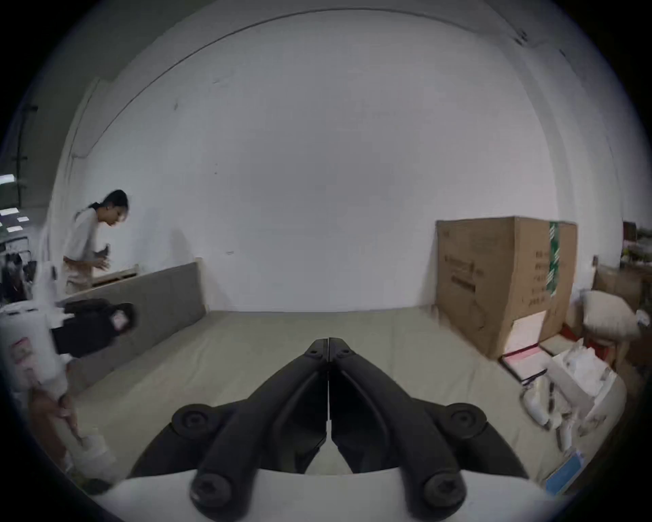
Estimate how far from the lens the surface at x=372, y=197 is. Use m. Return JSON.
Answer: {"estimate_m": 1.012}
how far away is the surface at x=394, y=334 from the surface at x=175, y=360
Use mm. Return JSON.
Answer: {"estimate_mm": 985}
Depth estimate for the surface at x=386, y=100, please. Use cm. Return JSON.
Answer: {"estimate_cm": 89.3}
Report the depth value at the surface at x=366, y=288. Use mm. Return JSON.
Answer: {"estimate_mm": 1088}
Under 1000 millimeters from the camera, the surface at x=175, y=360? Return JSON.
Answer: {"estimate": true}
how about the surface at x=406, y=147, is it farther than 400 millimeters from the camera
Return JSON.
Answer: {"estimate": true}
